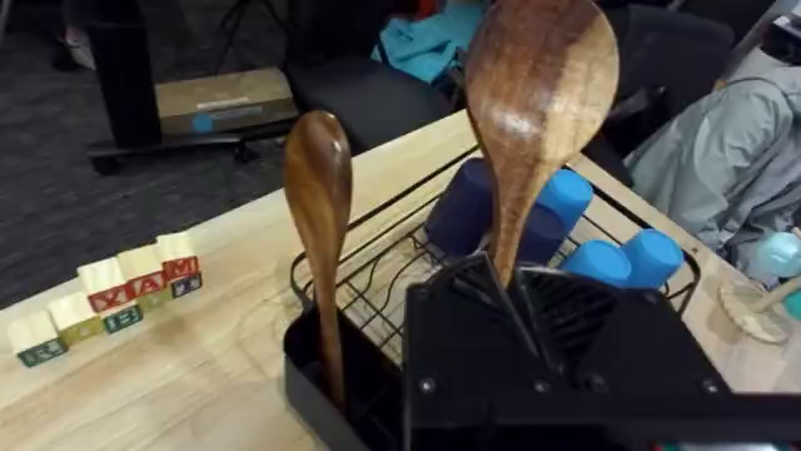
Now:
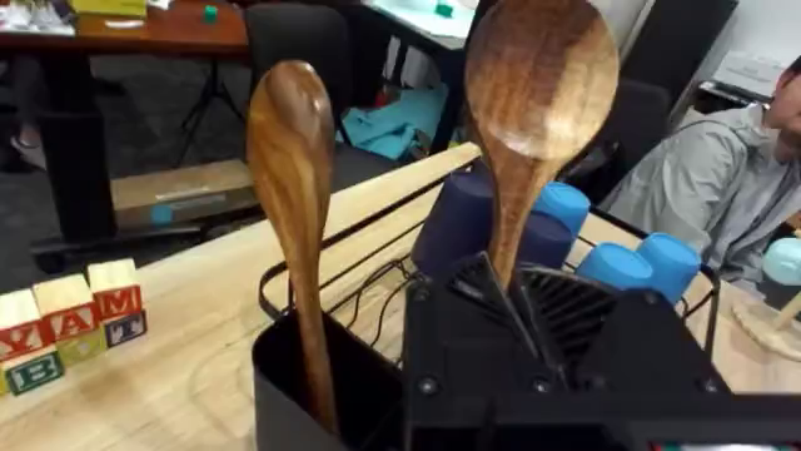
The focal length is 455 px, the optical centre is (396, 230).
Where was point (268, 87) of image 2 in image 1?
[302, 131]
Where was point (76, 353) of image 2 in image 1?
[151, 303]
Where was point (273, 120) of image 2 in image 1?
[304, 163]
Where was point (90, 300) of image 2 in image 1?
[160, 268]
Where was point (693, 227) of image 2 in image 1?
[713, 191]
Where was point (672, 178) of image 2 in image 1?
[707, 137]
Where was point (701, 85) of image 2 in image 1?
[775, 20]
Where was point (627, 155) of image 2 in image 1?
[672, 102]
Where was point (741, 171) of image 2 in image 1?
[782, 138]
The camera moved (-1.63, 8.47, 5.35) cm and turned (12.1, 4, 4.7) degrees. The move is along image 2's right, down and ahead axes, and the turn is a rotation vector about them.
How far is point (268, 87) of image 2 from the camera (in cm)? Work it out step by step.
In image 1: (302, 131)
Lens distortion: small
Corrected for the turn = (302, 131) rotated by (-12.1, -4, -4.7) degrees = (267, 237)
Shift in y = 237 - 87 = 150 px
Pixels from centre = 237 - 230 = 7 px
Depth = (focal length × move down - pixels from centre × move ahead) / shift = (455 × 8.47 - 7 × 5.35) / 150 = (3853.85 - 37.45) / 150 = 3816.4 / 150 = 25.4 cm
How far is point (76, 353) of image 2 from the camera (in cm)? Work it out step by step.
In image 1: (151, 303)
Lens distortion: small
Corrected for the turn = (151, 303) rotated by (-12.1, -4, -4.7) degrees = (102, 436)
Shift in y = 436 - 353 = 83 px
Pixels from centre = 436 - 230 = 206 px
Depth = (focal length × move down - pixels from centre × move ahead) / shift = (455 × 8.47 - 206 × 5.35) / 83 = (3853.85 - 1102.1) / 83 = 2751.75 / 83 = 33.2 cm
